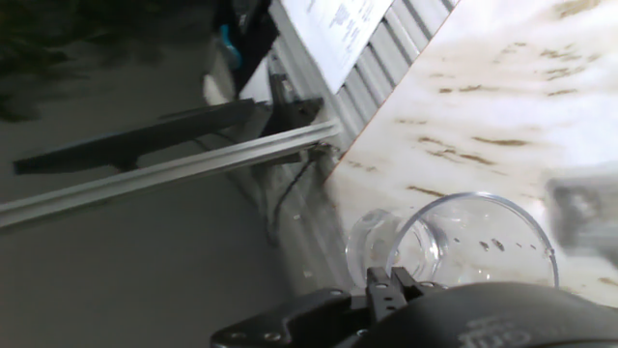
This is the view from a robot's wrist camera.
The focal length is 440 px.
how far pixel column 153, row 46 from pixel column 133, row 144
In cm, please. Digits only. 99.1
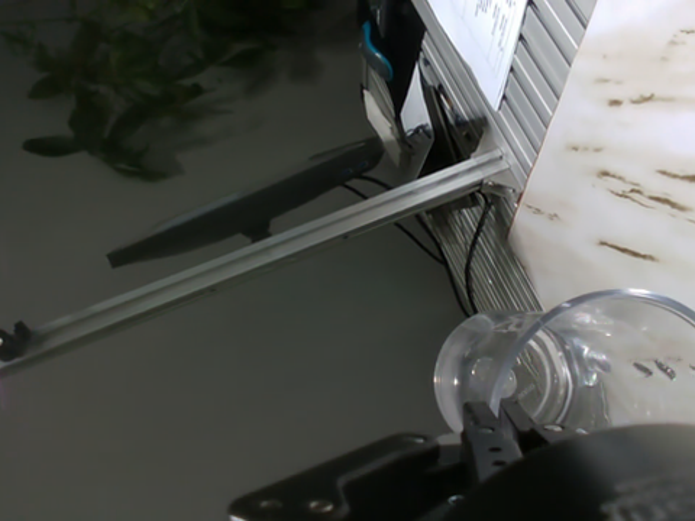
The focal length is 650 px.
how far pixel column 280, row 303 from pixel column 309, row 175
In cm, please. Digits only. 69.1
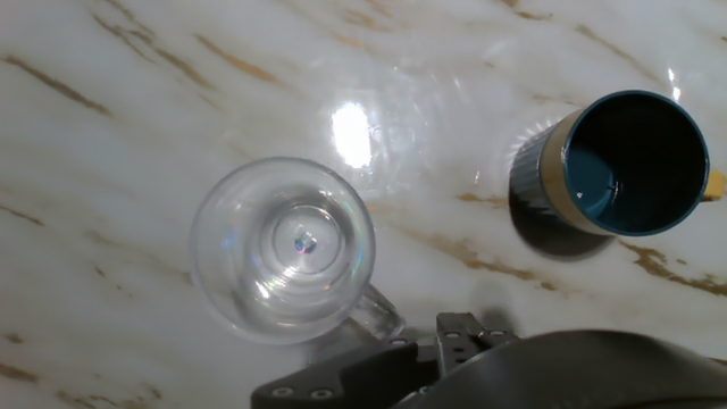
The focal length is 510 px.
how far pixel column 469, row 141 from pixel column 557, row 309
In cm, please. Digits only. 14.3
